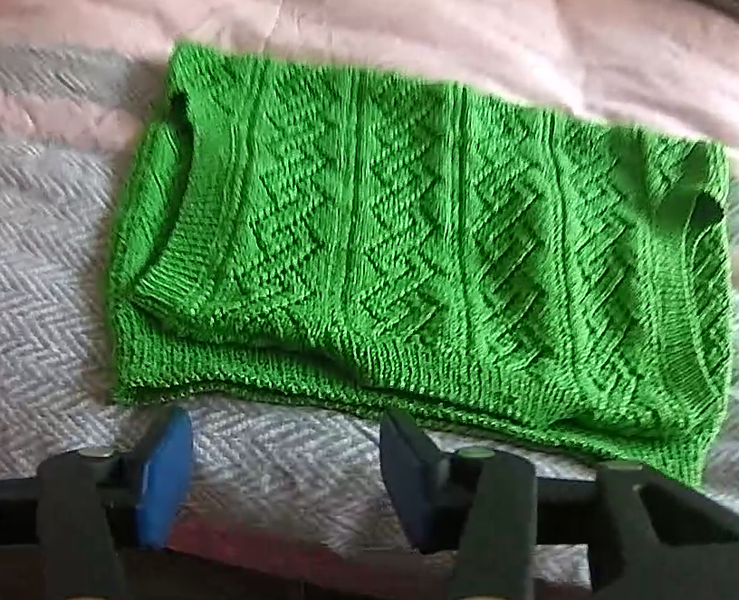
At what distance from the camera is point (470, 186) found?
42.2cm

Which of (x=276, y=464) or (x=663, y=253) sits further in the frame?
(x=663, y=253)

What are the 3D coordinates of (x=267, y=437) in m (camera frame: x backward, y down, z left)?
(-0.320, 0.067, 0.049)

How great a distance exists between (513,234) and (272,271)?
0.500 ft

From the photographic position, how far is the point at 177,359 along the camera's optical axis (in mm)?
324

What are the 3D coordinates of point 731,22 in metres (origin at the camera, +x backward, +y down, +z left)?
(-0.589, -0.281, -0.390)

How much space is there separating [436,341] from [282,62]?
0.814 ft

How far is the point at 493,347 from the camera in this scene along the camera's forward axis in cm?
36.1

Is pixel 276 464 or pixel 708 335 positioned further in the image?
pixel 708 335

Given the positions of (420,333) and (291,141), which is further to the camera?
(291,141)

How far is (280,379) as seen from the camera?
1.071ft

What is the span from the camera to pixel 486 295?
0.389m

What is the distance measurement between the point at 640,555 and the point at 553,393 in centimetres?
27.9

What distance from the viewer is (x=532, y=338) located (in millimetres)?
372

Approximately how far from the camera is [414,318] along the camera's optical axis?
35.9 cm

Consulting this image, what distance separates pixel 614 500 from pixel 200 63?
44.0 cm

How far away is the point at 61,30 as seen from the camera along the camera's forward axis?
0.461m
